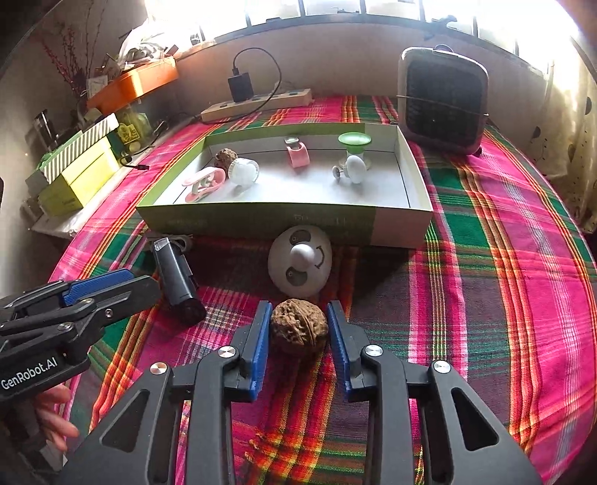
Input: Nearer to camera: the white panda-face toy at pixel [300, 261], or the walnut at pixel [299, 328]?
Output: walnut
Input: Nearer to camera: pixel [387, 303], or the box at pixel [284, 220]?
Output: pixel [387, 303]
Input: Nearer to camera: the checked cloth at pixel [485, 299], or pixel [452, 168]?
Output: checked cloth at pixel [485, 299]
Input: Nearer to camera: pixel [449, 151], or pixel [434, 204]?
Output: pixel [434, 204]
